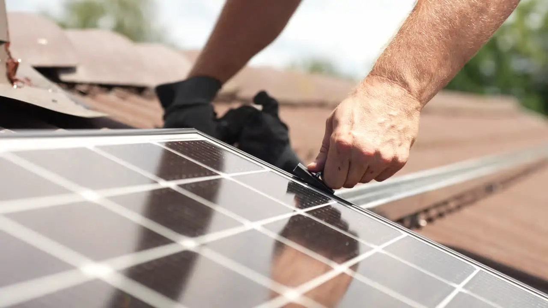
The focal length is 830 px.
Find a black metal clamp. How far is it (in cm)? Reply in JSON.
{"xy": [311, 179], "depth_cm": 98.0}
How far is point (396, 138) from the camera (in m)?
0.97
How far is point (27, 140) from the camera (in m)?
0.75
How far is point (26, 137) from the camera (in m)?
0.75
